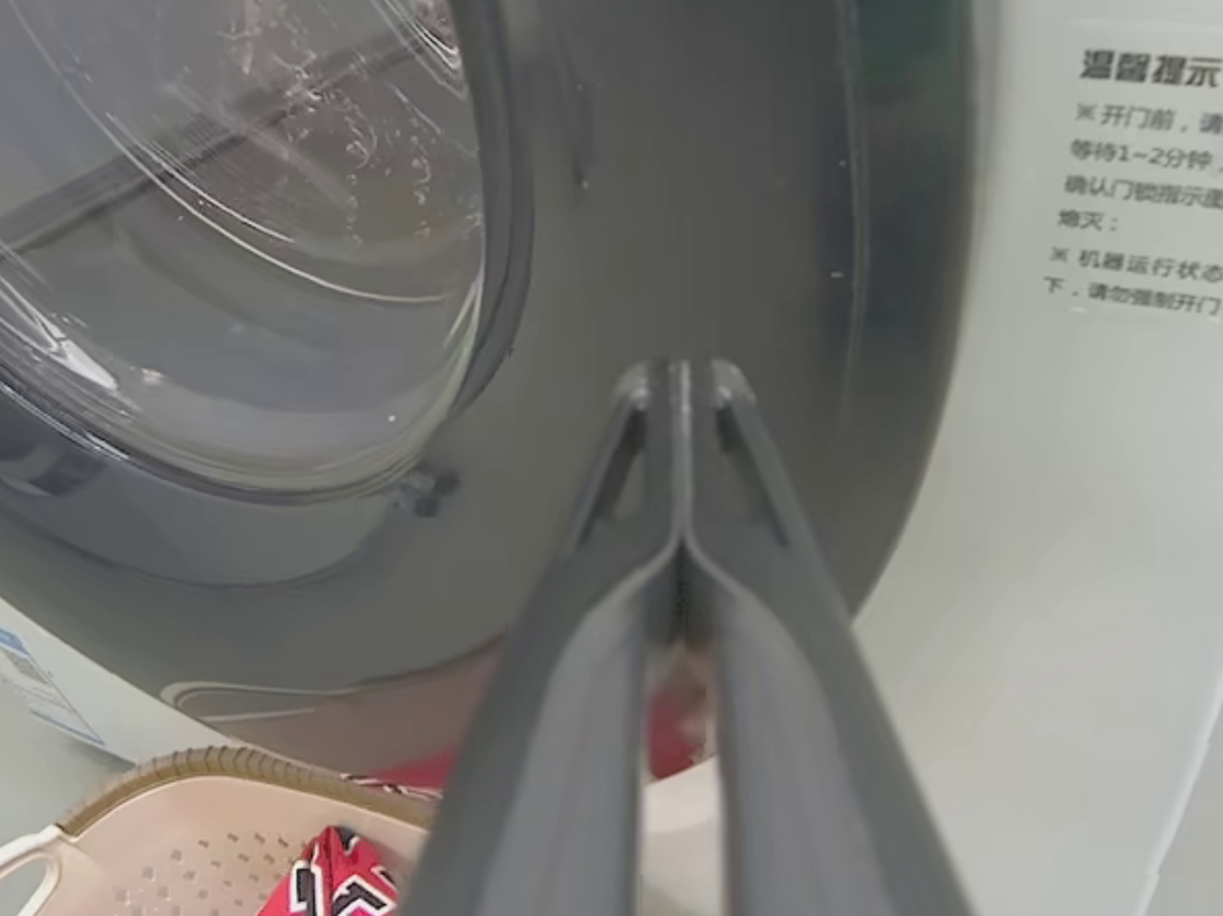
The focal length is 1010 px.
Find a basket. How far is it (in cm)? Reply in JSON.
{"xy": [159, 861], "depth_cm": 44.0}
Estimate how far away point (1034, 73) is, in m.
0.164
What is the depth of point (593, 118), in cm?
16.1
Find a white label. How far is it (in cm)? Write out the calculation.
Position in the image: (1176, 136)
Opposite edges: (1153, 320), (1183, 27)
Apparent size = √((1183 - 1153)² + (320 - 27)²) = 295 px
True size ≈ 5.1 cm
Distance = focal length × true size / apparent size = 1010 × 5.1 / 295 = 17.5 cm
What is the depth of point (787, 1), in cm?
14.0
